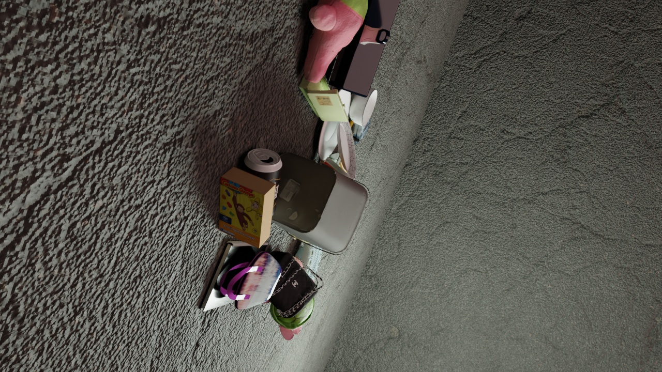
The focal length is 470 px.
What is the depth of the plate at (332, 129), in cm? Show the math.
Endpoints: (349, 92), (320, 158)
Real size ≈ 19.6 cm
Size in the image = √((349 - 320)² + (158 - 92)²) = 72 px
Depth = focal length × real size / size in the image = 470 × 19.6 / 72 = 127.9 cm
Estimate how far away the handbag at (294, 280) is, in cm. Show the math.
Endpoints: (288, 252), (288, 317)
Real size ≈ 16.6 cm
Size in the image = 317 - 252 = 65 px
Depth = focal length × real size / size in the image = 470 × 16.6 / 65 = 120.0 cm
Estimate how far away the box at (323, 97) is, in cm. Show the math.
Endpoints: (302, 78), (348, 121)
Real size ≈ 14.1 cm
Size in the image = √((348 - 302)² + (121 - 78)²) = 63 px
Depth = focal length × real size / size in the image = 470 × 14.1 / 63 = 105.2 cm
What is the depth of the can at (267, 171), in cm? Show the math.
Endpoints: (246, 153), (278, 190)
Real size ≈ 9.5 cm
Size in the image = √((278 - 246)² + (190 - 153)²) = 49 px
Depth = focal length × real size / size in the image = 470 × 9.5 / 49 = 91.1 cm
